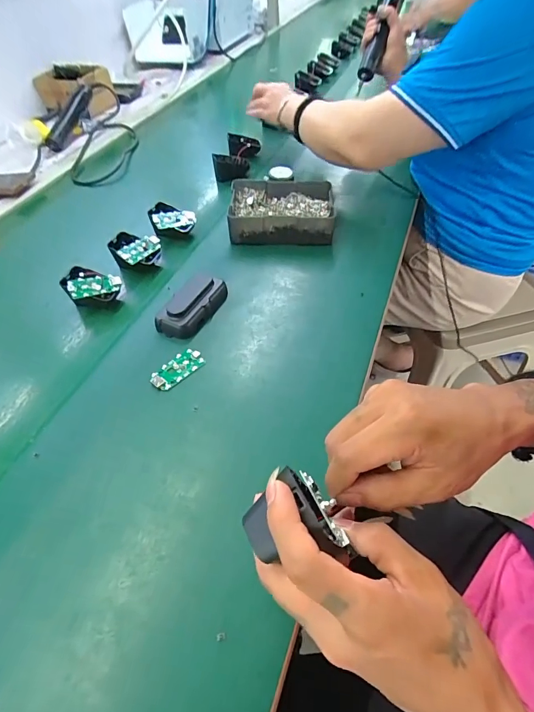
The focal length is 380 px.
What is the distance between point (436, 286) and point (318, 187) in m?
0.297

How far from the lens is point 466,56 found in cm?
54.5

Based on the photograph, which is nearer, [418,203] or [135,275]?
[135,275]

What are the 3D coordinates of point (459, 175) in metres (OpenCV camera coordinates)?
(0.313, -0.290, 0.642)

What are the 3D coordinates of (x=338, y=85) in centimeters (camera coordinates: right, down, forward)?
(21.7, -81.3, 121.7)

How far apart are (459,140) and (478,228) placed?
0.157 m

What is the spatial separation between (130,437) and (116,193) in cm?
68.2

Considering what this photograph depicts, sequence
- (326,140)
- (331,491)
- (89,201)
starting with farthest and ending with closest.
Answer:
(89,201) > (326,140) > (331,491)

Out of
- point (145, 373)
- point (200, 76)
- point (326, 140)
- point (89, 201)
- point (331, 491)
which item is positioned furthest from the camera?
point (200, 76)

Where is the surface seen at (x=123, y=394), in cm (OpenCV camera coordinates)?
(-15.7, 4.4, 41.7)

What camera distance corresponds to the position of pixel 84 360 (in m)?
0.479

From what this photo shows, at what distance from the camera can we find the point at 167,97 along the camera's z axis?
1.206 metres

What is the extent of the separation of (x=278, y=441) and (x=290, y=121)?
656mm

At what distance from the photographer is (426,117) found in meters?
0.592

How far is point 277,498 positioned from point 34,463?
29.5 centimetres

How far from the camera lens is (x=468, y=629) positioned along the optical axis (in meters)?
0.176

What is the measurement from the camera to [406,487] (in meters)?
0.220

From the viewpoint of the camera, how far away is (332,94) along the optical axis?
48.97 inches

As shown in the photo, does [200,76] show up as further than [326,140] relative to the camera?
Yes

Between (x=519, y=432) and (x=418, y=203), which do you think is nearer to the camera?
(x=519, y=432)

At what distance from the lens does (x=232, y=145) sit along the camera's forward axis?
843 mm

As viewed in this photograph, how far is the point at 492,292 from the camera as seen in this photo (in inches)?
29.20

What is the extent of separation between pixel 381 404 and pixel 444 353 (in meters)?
0.687
